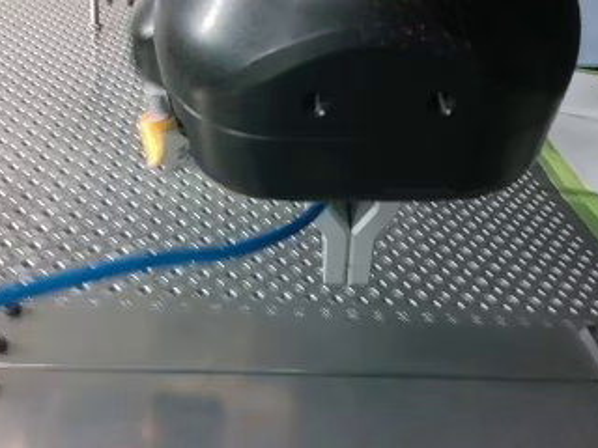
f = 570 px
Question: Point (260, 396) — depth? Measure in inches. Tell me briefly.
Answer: Roughly 13.5 inches.

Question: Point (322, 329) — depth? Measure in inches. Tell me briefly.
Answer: Roughly 15.6 inches.

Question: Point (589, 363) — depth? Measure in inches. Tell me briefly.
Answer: Roughly 16.4 inches.

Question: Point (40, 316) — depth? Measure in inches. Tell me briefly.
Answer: Roughly 14.2 inches.

